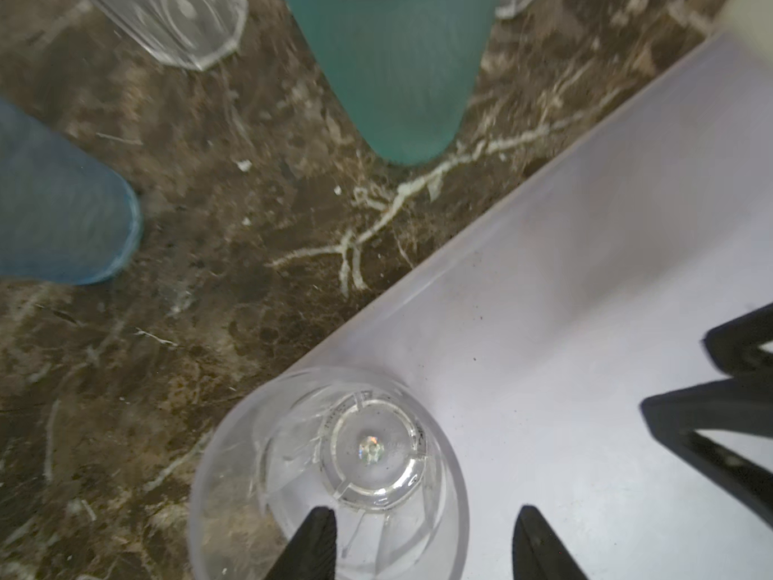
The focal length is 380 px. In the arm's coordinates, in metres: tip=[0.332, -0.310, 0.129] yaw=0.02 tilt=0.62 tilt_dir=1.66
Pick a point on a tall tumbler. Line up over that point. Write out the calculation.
Tall tumbler: pixel (3, 201)
Where the gripper would land: (429, 453)
Offset right in the image ≈ -0.163 m
Offset up in the image ≈ 0.099 m
Image right, in the arm's axes = (cos(yaw), sin(yaw)) = (cos(0.02), sin(0.02)) = (1.000, 0.020)
Image up, in the arm's axes = (-sin(yaw), cos(yaw)) = (-0.020, 1.000)
Move = offset right × image right + offset up × image up = -0.163 × (1.000, 0.020) + 0.099 × (-0.020, 1.000) = (-0.165, 0.096) m
Target = tip + move = (0.332, -0.310) + (-0.165, 0.096) = (0.167, -0.214) m
Length of the move = √((-0.165)² + 0.096²) = 0.191 m
Lined up to begin with (within 0.02 m)? 0.191 ≥ 0.02, so no
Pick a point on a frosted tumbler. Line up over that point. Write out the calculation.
Frosted tumbler: pixel (183, 17)
Where the gripper would land: (429, 453)
Offset right in the image ≈ -0.130 m
Offset up in the image ≈ 0.213 m
Image right, in the arm's axes = (cos(yaw), sin(yaw)) = (cos(0.02), sin(0.02)) = (1.000, 0.020)
Image up, in the arm's axes = (-sin(yaw), cos(yaw)) = (-0.020, 1.000)
Move = offset right × image right + offset up × image up = -0.130 × (1.000, 0.020) + 0.213 × (-0.020, 1.000) = (-0.134, 0.210) m
Target = tip + move = (0.332, -0.310) + (-0.134, 0.210) = (0.198, -0.100) m
Length of the move = √((-0.134)² + 0.210²) = 0.249 m
Lined up to begin with (within 0.02 m)? 0.249 ≥ 0.02, so no
